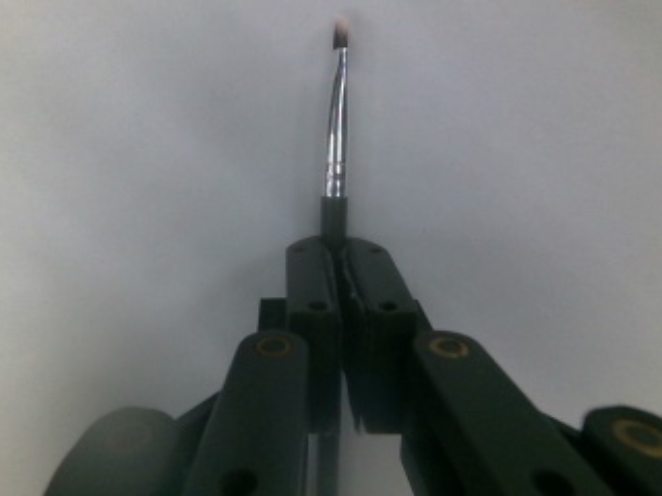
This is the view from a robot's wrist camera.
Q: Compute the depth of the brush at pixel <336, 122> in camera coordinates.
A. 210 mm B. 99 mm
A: B
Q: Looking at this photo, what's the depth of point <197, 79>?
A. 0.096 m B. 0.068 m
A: A
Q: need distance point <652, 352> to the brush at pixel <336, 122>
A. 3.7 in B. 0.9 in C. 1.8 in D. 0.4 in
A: A
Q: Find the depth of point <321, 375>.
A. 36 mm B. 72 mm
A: B
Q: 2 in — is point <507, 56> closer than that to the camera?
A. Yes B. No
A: B
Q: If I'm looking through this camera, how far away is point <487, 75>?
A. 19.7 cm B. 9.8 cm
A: B
